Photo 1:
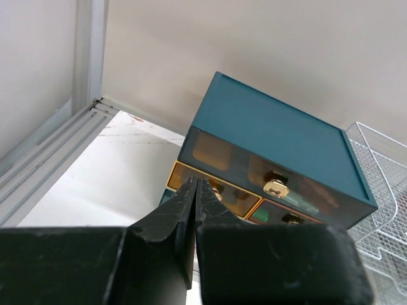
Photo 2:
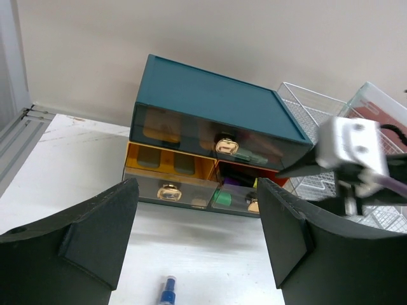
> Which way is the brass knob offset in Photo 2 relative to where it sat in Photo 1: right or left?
left
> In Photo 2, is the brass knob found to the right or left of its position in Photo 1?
left
